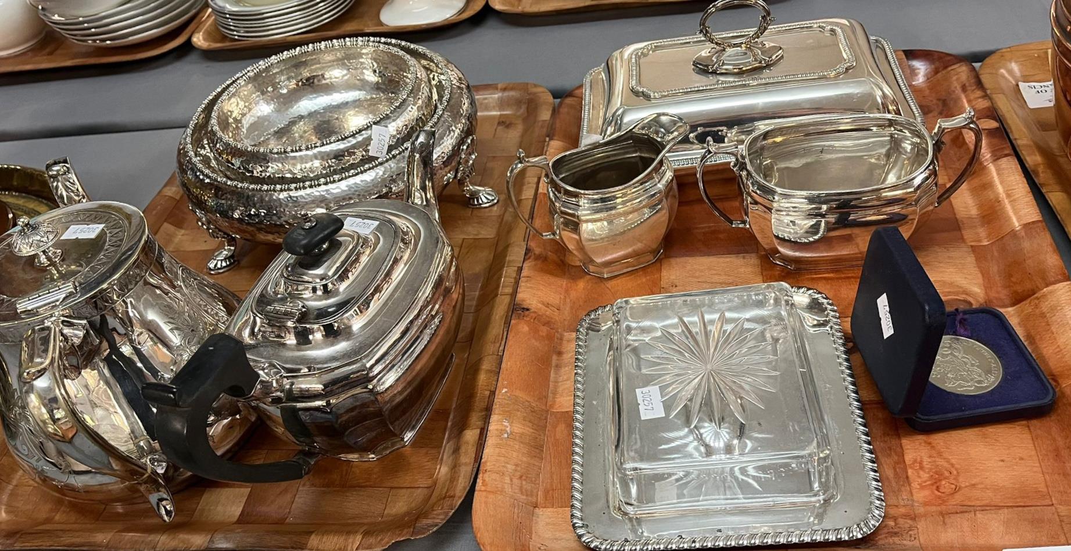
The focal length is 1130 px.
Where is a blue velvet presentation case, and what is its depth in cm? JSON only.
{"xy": [922, 342], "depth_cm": 62.0}
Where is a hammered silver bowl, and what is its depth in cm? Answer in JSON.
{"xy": [321, 137], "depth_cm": 89.5}
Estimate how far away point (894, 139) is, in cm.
77.9
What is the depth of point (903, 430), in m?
0.666
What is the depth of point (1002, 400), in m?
0.656
